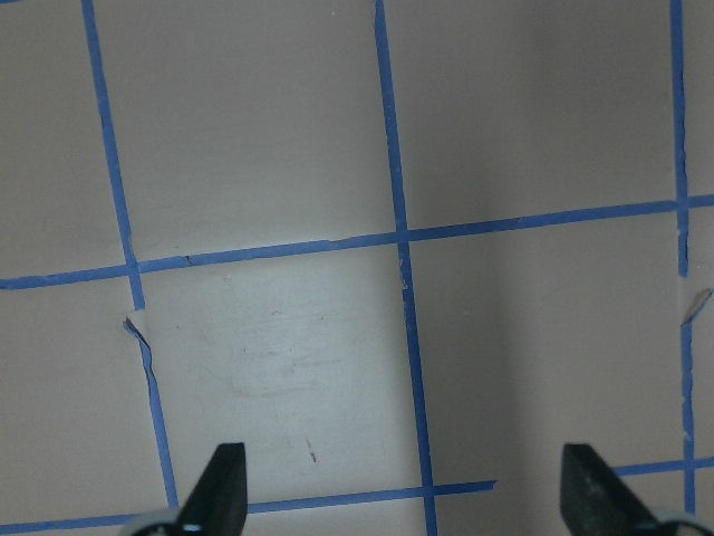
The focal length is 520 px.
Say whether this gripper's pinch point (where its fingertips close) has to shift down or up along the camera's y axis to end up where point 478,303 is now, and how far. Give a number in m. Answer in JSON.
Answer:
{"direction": "up", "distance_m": 0.026}

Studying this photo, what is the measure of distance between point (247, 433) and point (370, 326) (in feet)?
0.506

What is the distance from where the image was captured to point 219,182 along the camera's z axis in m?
0.448

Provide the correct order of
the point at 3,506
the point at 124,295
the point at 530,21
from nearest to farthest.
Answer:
the point at 530,21, the point at 124,295, the point at 3,506

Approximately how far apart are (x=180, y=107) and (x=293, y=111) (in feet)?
0.319

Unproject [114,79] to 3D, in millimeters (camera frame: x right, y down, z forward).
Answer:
(-210, -159, 437)

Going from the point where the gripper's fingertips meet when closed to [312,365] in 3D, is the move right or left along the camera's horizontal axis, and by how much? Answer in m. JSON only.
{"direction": "left", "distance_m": 0.056}

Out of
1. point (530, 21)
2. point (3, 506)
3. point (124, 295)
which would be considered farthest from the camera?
point (3, 506)

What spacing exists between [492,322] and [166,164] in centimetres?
31.7

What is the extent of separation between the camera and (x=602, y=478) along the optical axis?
0.123 meters

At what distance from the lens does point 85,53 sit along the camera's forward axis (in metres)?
0.435

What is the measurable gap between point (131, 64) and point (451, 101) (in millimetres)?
272

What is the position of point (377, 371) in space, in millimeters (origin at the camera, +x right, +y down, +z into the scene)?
(14, 95, 470)

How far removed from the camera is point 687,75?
0.430m

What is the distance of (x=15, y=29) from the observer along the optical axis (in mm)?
433

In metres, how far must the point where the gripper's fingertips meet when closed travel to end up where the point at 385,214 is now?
0.307

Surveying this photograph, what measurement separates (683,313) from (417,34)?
0.336 m

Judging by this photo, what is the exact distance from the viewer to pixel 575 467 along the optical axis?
0.447 feet

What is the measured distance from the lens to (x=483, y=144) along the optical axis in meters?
0.440

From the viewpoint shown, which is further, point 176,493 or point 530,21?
point 176,493

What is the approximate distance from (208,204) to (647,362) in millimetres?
416

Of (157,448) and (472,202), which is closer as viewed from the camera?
(472,202)

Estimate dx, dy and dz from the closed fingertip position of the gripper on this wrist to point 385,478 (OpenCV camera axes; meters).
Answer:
(0.010, 0.139, 0.323)

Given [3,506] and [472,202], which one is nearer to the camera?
[472,202]

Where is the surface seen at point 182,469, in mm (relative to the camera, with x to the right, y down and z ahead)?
(-169, 191, 486)

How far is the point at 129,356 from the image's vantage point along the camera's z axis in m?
0.471

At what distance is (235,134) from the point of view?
441 millimetres
